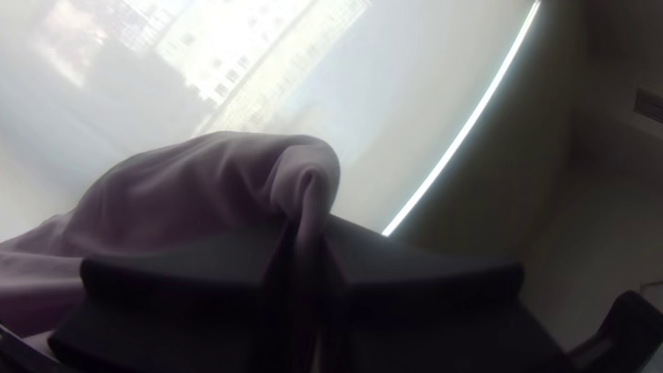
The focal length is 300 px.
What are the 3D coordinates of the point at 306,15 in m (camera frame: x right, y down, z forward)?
(-0.033, -0.246, 0.387)

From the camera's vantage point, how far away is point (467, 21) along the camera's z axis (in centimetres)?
52.3

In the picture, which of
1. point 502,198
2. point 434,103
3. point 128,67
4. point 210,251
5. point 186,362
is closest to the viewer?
point 186,362

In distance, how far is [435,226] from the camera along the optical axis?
2.553 ft

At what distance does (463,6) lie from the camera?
501 millimetres

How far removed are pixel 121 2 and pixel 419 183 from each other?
0.655m

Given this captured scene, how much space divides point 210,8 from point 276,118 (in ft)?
0.628

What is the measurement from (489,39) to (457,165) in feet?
1.032

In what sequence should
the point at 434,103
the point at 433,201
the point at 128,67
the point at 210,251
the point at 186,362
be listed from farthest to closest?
the point at 433,201
the point at 434,103
the point at 128,67
the point at 210,251
the point at 186,362

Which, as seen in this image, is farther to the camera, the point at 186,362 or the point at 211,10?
the point at 211,10

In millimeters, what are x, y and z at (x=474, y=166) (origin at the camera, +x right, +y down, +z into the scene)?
(386, -42, 755)

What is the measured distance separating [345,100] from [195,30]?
260mm

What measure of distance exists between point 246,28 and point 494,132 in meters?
0.682

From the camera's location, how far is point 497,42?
23.36 inches

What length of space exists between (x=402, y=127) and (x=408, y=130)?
1.9cm

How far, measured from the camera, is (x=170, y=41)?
1.060 ft

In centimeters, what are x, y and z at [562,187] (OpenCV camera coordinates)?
(116.0, 6.1, 119.7)

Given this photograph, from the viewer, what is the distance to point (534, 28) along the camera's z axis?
0.645 metres

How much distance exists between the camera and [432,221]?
2.495 feet

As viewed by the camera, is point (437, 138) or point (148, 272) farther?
point (437, 138)

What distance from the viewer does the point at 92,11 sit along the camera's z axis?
0.820 feet

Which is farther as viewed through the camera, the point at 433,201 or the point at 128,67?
the point at 433,201

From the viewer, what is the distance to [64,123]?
0.297 m
